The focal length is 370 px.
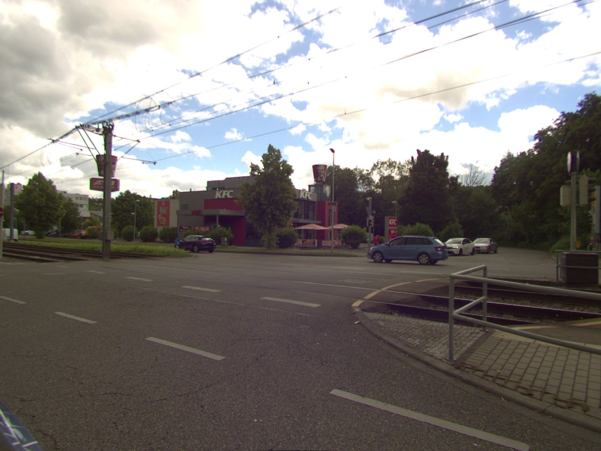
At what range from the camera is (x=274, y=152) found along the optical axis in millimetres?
34193

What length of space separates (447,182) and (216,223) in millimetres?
33545

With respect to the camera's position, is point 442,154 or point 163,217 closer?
point 442,154

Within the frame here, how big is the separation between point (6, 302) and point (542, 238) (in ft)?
183

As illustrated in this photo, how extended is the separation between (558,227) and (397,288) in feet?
124

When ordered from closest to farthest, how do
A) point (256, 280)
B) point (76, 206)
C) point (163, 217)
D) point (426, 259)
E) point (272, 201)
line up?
point (256, 280) < point (426, 259) < point (272, 201) < point (163, 217) < point (76, 206)

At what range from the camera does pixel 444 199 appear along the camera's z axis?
5303 centimetres

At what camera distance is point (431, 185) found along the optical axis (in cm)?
5130

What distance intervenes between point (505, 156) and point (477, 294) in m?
57.1

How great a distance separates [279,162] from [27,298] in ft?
90.4

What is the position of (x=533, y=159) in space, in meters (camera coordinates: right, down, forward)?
(26.79, -7.31, 43.30)

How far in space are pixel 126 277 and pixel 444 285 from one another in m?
9.92

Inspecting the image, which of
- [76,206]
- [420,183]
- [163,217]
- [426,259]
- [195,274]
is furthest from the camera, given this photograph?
[76,206]

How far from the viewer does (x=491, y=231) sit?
203ft

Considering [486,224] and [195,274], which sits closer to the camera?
[195,274]

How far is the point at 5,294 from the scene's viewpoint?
9.49 m

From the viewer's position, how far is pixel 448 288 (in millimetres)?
9800

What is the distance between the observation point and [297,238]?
1546 inches

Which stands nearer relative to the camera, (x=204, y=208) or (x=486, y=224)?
(x=204, y=208)

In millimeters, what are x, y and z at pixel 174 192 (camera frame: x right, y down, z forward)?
(-26246, -6723, 77836)

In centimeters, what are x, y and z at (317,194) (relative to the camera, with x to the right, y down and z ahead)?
(250, -449, 5677)

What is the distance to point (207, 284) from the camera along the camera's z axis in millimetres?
10428

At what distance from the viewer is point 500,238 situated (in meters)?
59.1
